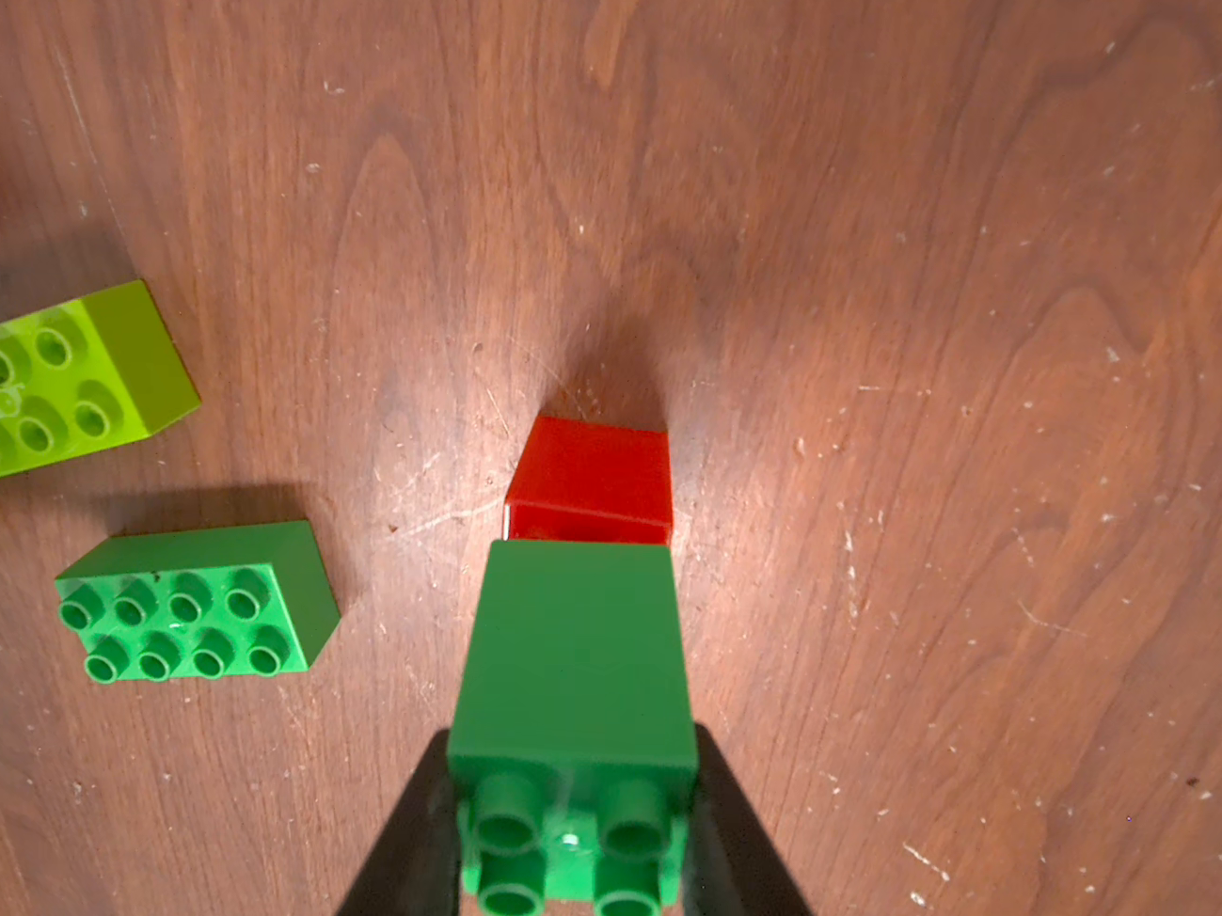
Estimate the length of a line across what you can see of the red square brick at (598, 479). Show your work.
Actual span ≈ 3.2 cm
Opposite edges: (514, 476), (670, 483)
Apparent span = sqrt((670 - 514)^2 + (483 - 476)^2) = 156 px
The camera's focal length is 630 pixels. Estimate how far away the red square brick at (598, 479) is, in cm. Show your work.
Distance = focal length * actual span / apparent span = 630 * 3.2 / 156 = 12.9 cm
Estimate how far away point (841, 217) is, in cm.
13.1
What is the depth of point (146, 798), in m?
0.22
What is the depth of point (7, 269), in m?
0.15
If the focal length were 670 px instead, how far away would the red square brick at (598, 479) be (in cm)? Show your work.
Distance = focal length * actual span / apparent span = 670 * 3.2 / 156 = 13.7 cm
